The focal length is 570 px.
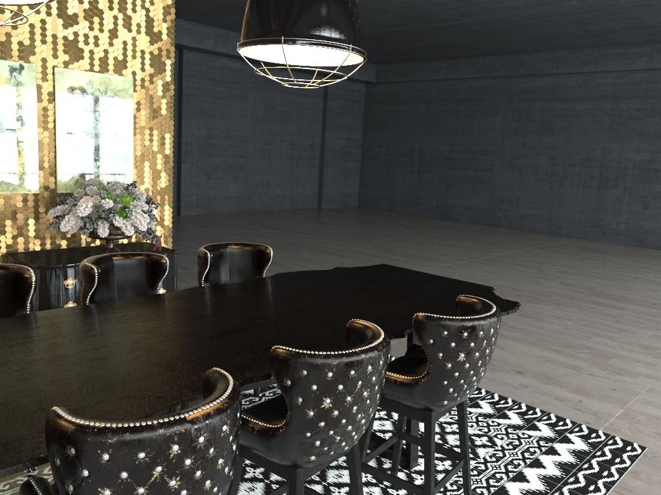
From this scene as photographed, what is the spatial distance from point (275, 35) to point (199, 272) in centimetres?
161

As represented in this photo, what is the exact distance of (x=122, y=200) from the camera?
4876mm

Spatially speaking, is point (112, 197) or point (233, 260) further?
point (112, 197)

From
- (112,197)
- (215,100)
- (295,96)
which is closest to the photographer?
(112,197)

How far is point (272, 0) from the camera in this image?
2461mm

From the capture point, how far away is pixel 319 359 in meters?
1.82

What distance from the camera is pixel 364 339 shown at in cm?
213

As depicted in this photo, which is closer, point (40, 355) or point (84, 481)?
point (84, 481)

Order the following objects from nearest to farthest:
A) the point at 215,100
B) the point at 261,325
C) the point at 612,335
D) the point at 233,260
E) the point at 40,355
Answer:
1. the point at 40,355
2. the point at 261,325
3. the point at 233,260
4. the point at 612,335
5. the point at 215,100

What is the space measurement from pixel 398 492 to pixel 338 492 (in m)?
0.31

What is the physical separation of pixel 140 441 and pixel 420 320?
4.39 feet

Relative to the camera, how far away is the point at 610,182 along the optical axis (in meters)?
13.0

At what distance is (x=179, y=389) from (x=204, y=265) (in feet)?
5.31

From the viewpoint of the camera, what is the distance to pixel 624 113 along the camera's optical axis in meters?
12.6

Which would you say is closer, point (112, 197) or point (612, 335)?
point (112, 197)

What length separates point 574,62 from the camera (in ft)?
43.1

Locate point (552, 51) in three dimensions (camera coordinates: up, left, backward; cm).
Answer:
(448, -523, -1345)

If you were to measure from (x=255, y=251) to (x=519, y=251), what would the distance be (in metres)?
8.53

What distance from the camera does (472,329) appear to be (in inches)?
91.3

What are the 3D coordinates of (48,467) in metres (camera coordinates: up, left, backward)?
(-1.19, 1.48, -3.01)

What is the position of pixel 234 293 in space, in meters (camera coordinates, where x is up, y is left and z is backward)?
(-0.29, 0.53, -3.18)

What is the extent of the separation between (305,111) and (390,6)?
628cm

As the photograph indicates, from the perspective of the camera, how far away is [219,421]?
1414 mm
